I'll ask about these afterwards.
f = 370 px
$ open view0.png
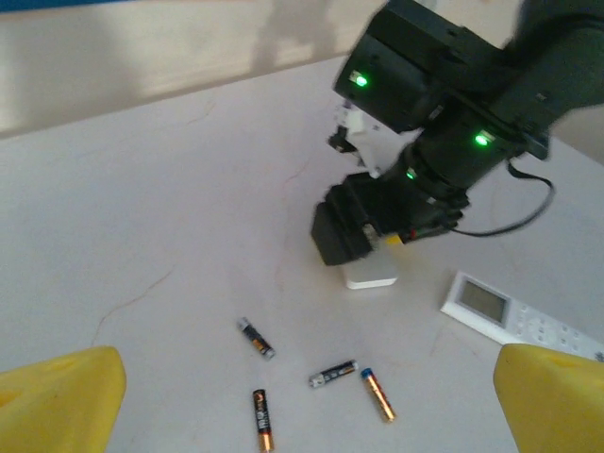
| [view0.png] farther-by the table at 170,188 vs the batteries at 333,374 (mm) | 121 |
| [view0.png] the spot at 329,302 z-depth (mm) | 356 |
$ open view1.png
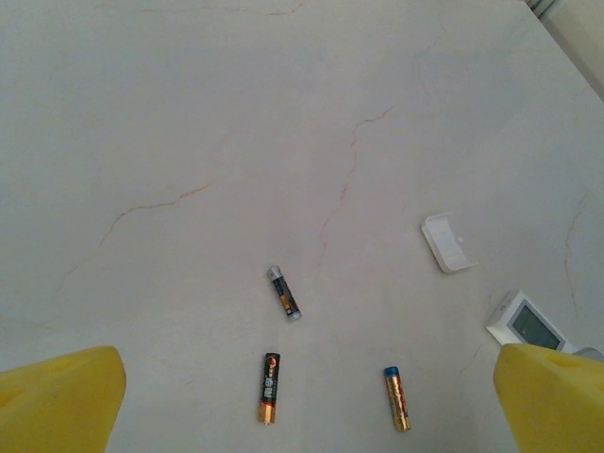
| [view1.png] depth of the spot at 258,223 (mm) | 300 |
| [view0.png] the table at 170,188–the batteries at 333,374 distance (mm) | 272 |
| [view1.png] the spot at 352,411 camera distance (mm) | 257 |
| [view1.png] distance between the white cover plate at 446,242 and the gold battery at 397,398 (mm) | 155 |
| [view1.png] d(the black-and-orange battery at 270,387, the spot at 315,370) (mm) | 37 |
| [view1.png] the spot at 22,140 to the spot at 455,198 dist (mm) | 382 |
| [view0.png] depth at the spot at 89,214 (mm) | 387 |
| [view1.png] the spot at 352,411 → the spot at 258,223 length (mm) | 155 |
